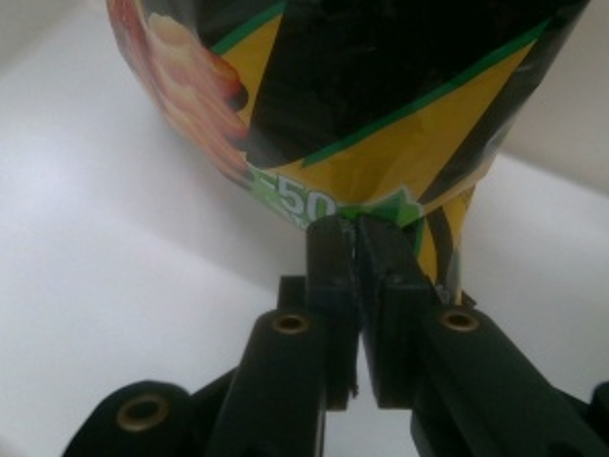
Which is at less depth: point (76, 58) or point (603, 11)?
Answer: point (603, 11)
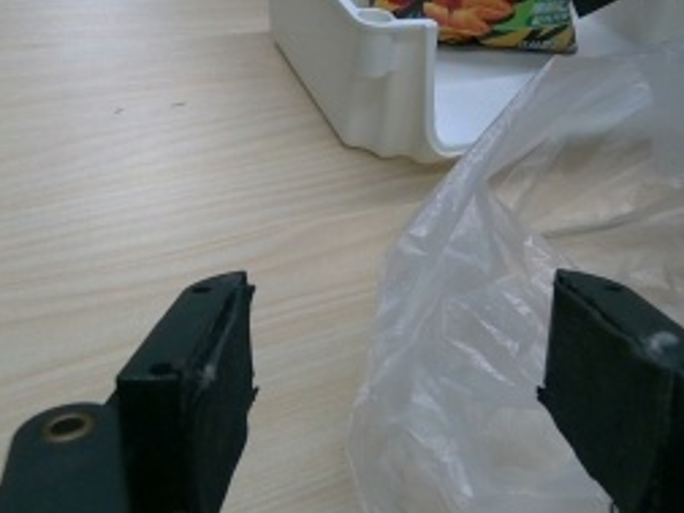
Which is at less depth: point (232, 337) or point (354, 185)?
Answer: point (232, 337)
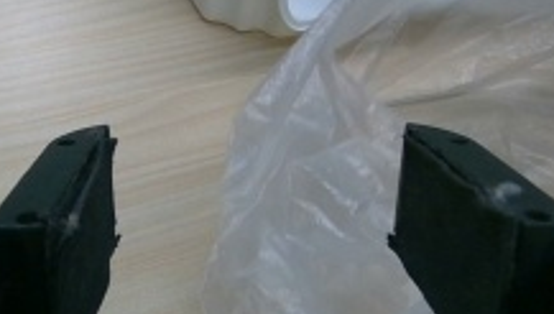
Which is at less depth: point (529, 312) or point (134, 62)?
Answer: point (529, 312)
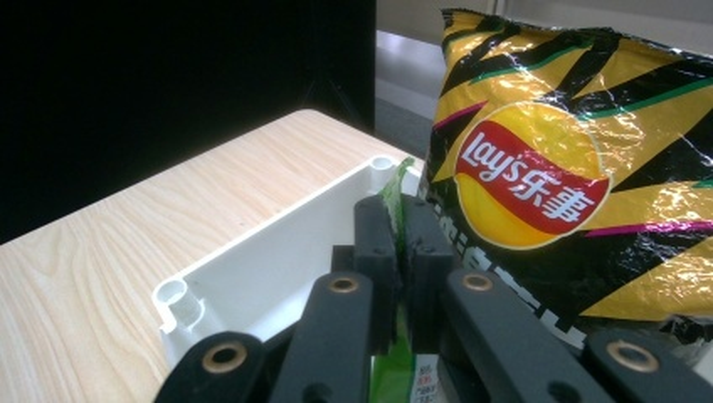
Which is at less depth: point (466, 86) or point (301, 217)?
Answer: point (466, 86)
